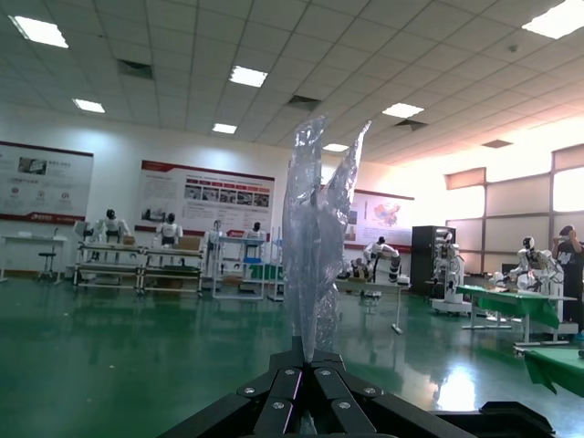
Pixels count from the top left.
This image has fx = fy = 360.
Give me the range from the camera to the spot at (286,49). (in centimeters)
489.5
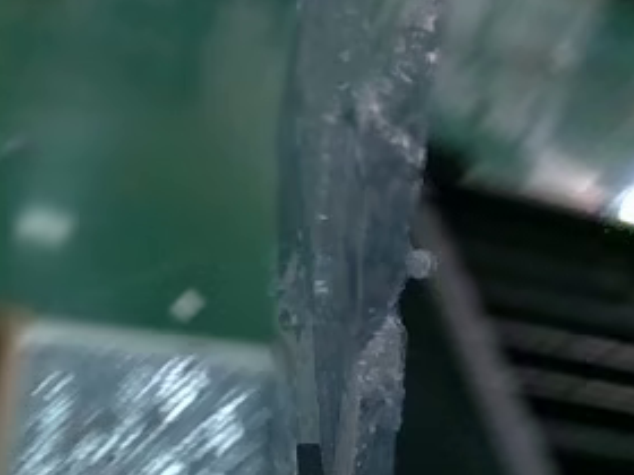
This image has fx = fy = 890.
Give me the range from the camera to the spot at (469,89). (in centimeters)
415.5
